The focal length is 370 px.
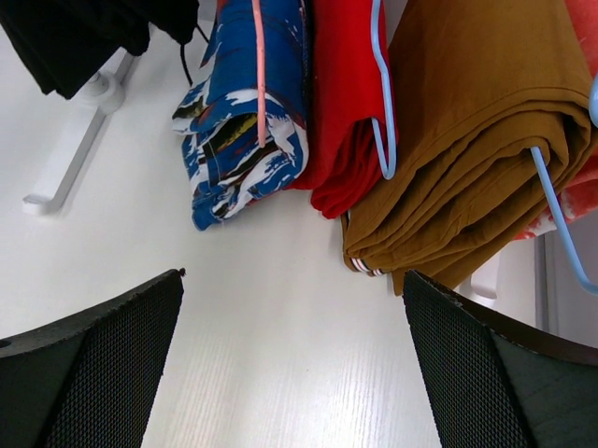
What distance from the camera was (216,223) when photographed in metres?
0.44

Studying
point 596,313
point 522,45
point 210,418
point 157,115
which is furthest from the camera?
point 157,115

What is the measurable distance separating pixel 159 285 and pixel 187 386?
30.4cm

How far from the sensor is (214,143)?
1.316ft

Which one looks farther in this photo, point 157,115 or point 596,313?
point 157,115

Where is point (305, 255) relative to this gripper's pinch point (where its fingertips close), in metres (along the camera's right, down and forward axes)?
(0.011, 0.013, 0.285)

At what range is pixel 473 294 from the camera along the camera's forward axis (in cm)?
40.0

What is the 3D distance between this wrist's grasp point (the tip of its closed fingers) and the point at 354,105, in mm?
120

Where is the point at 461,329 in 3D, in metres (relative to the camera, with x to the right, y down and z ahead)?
(0.044, 0.028, 0.098)

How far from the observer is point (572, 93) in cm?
17.3

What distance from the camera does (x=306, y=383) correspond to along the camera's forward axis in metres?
0.39

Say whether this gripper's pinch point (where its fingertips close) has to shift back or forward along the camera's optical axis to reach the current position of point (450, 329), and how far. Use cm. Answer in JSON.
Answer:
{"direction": "back", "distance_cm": 4.4}

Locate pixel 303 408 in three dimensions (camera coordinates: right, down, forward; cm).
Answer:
(0.4, 18.9, 37.9)

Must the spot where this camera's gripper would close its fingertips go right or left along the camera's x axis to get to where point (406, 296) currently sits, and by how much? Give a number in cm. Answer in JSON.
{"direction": "right", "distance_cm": 4.7}

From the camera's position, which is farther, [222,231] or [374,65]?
[222,231]

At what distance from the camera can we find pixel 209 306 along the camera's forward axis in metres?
0.41

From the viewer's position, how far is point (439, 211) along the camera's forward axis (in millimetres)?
275

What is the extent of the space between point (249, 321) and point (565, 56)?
13.76 inches

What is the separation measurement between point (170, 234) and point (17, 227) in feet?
0.60

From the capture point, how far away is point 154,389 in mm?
122

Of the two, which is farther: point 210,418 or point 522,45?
point 210,418

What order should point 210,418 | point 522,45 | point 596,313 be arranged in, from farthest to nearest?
1. point 596,313
2. point 210,418
3. point 522,45

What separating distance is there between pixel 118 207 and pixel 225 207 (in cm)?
15.7

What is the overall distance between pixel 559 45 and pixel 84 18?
0.31 metres

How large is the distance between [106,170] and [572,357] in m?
0.50

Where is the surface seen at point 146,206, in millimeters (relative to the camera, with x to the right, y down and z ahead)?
(-187, -25, 447)

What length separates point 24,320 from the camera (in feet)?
1.31
